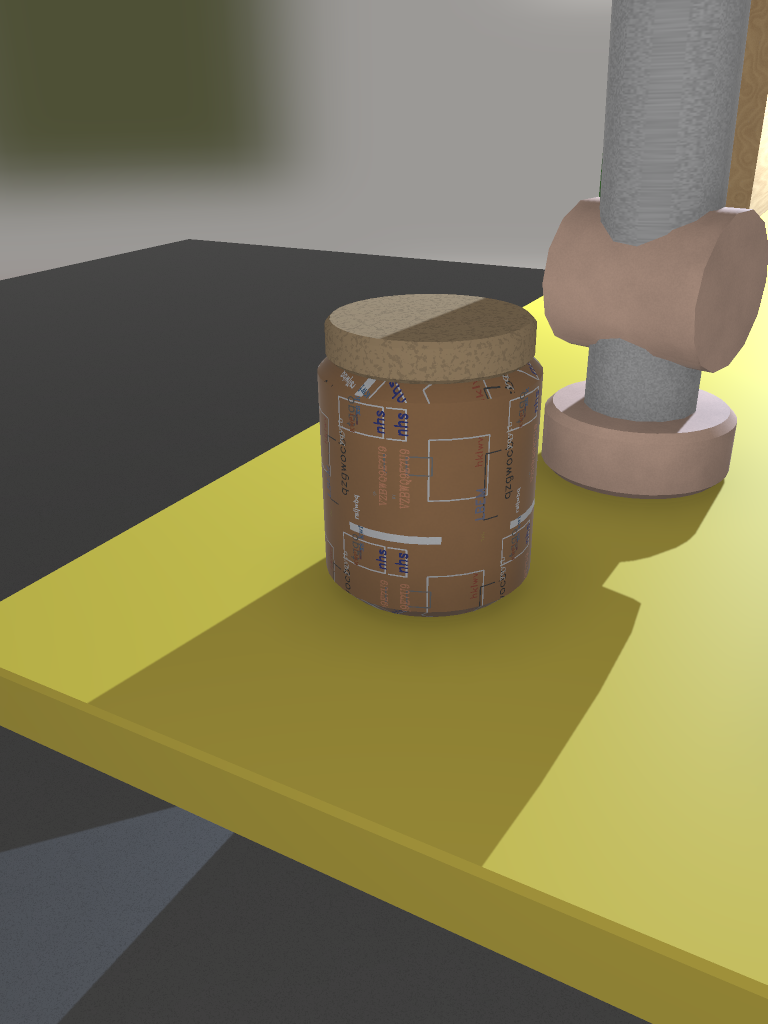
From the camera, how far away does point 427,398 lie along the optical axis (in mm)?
303

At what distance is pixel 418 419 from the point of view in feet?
1.001

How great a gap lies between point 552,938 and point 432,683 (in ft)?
0.319

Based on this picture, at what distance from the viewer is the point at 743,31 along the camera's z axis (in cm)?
37.4

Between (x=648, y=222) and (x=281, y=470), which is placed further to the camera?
(x=281, y=470)

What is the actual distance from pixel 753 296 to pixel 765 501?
0.101 metres

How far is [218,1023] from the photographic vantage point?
100.6 centimetres

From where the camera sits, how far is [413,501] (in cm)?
31.9

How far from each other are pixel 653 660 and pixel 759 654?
4.0cm

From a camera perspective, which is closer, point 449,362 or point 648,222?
point 449,362

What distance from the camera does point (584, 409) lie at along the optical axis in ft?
1.507

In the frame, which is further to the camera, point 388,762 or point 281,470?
point 281,470

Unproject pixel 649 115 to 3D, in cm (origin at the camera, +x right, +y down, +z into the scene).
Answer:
(11.5, -17.2, 38.1)

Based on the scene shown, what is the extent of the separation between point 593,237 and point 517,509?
16.5 centimetres

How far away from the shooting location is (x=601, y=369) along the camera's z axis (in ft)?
1.462

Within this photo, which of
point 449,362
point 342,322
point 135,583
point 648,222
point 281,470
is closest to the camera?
point 449,362

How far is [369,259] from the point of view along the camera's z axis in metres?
5.370

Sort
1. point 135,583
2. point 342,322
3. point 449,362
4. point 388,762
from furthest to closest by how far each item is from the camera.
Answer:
point 135,583
point 342,322
point 449,362
point 388,762

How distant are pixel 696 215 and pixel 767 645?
197mm

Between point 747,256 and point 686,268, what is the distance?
0.147ft

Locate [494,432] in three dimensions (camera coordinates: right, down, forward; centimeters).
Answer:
(3.9, -2.8, 31.3)

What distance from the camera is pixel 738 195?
1232 mm

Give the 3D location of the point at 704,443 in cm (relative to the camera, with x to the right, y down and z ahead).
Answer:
(15.6, -3.3, 42.9)
